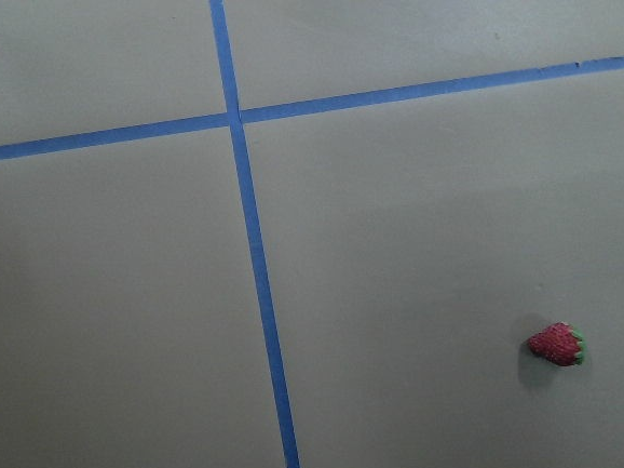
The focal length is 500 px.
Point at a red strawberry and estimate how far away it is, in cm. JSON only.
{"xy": [558, 343], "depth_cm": 35.1}
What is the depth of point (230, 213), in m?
0.365
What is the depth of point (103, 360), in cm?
35.8
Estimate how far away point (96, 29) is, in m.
0.361
